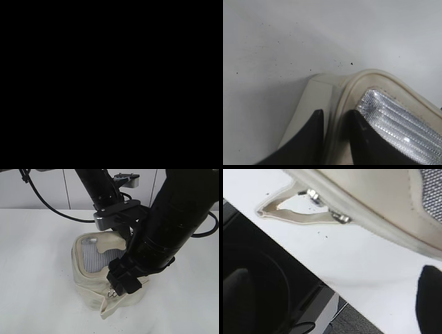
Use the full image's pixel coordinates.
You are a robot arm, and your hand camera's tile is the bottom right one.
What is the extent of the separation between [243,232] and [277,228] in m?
0.334

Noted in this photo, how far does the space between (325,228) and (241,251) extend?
316 mm

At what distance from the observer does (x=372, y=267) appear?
11.12 inches

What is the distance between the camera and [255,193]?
277mm

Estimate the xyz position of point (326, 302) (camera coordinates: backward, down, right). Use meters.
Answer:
(-0.751, 0.124, -0.016)

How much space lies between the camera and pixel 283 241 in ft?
0.939

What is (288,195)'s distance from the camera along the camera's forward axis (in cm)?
27.3

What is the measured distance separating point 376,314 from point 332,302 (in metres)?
0.495

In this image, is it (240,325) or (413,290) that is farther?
(413,290)

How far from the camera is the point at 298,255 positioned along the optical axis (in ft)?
0.946

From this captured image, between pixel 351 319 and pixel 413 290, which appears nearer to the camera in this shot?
pixel 413 290

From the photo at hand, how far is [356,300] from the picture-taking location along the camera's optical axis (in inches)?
11.59

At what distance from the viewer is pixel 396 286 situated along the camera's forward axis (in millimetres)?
285

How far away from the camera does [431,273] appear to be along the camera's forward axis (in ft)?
0.360

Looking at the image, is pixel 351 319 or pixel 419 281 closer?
pixel 419 281

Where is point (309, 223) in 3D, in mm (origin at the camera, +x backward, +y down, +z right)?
(-278, -25, -21)

